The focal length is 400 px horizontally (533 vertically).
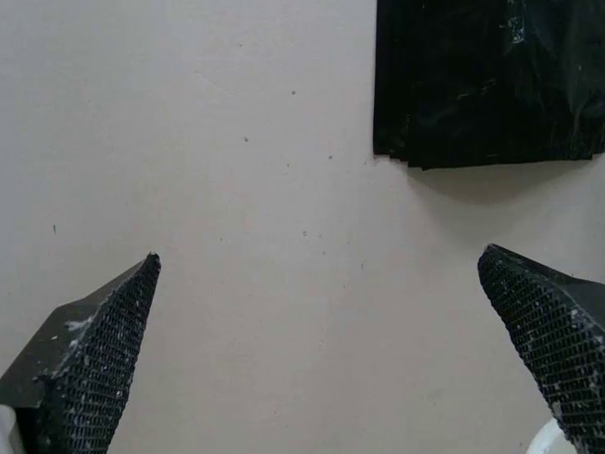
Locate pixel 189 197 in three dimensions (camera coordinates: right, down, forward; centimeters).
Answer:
(-14.9, -2.9, 51.8)

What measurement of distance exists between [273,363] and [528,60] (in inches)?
16.46

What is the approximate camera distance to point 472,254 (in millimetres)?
540

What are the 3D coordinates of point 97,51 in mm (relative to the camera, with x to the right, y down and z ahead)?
(-254, -164, 482)

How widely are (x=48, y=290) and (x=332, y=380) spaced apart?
408mm

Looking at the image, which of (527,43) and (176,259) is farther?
(176,259)

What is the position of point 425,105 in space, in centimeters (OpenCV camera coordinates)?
(14.7, -10.8, 48.0)

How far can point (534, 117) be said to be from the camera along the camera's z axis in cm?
46.0

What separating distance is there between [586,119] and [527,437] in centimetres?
34.6

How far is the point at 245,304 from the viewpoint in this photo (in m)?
0.547

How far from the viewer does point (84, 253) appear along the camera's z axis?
52.8 centimetres

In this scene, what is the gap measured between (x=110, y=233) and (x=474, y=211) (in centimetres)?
48.3

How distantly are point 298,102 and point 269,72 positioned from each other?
0.045m

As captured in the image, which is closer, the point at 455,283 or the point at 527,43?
the point at 527,43

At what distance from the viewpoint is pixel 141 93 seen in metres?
0.493

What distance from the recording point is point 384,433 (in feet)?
1.920

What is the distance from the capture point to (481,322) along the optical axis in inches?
21.95

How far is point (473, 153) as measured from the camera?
0.490m

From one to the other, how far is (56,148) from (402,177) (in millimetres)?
448

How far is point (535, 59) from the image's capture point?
1.414 ft
